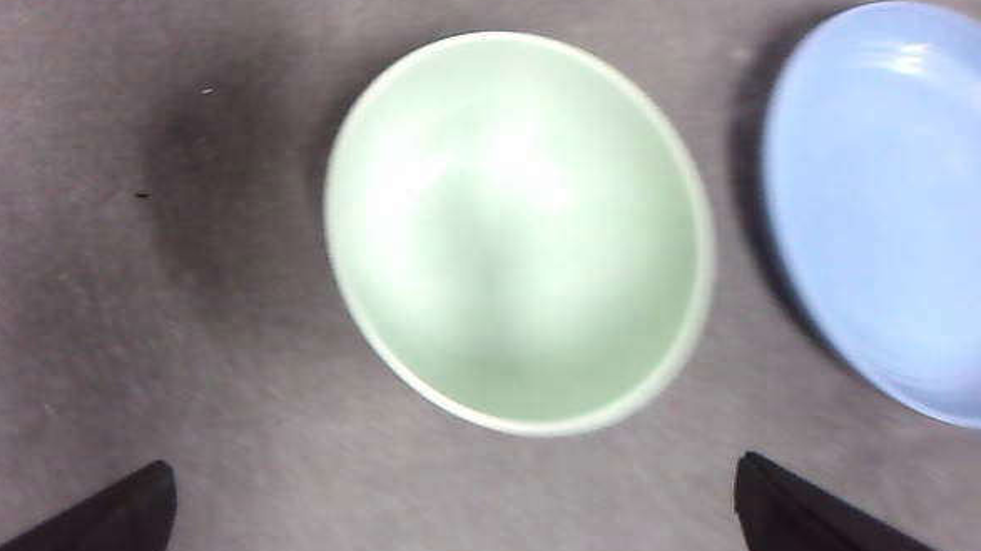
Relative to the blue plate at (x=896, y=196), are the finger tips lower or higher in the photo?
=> lower
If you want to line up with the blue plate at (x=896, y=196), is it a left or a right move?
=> right
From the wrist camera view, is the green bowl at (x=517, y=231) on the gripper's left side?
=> no
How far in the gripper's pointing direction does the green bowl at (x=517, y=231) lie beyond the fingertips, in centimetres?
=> 19.6 centimetres
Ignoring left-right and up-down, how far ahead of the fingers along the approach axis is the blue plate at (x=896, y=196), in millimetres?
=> 251 millimetres
